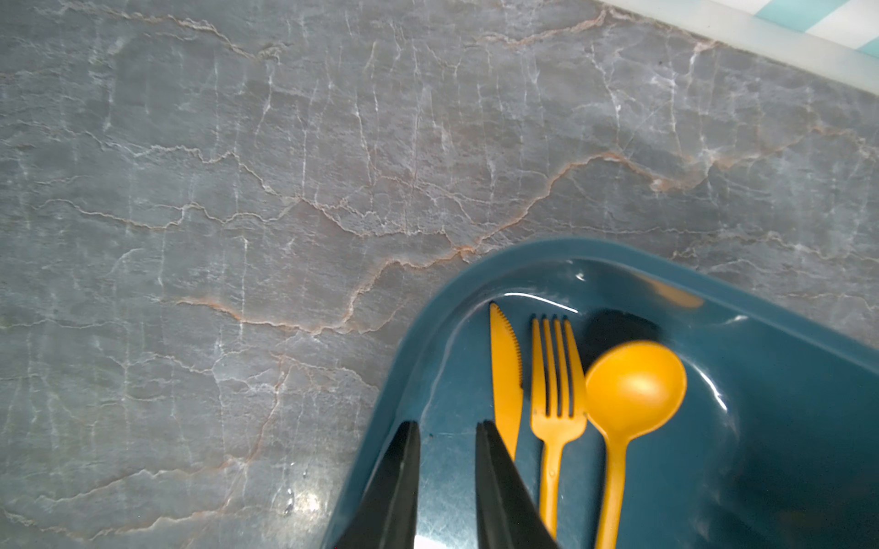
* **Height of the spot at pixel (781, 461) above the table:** 2.2 centimeters
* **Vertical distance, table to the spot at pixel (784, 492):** 2.3 centimeters
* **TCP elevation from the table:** 5.0 centimeters
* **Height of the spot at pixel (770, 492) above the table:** 1.9 centimeters
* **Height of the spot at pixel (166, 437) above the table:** 0.0 centimeters
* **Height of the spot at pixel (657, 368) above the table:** 2.1 centimeters
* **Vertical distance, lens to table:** 14.6 centimeters
